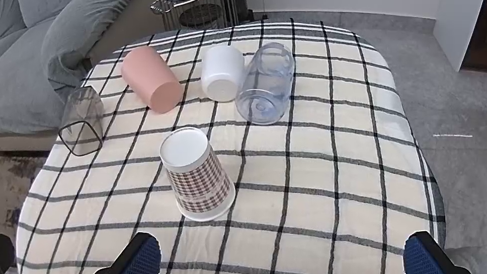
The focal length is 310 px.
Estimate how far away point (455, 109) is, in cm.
110.6
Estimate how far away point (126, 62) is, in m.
0.446
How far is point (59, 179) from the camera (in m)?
0.391
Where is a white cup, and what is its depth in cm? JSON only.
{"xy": [222, 62], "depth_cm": 43.1}
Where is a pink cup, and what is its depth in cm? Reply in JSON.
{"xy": [144, 69], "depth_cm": 43.4}
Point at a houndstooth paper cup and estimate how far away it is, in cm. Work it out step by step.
Position in the image: (203, 188)
Edges: (171, 186), (219, 162)
Size in the image = sqrt((219 - 171)^2 + (186 - 162)^2) = 54 px
Physical size ≈ 5.7 cm
Distance = focal length * physical size / size in the image = 310 * 5.7 / 54 = 32.7 cm
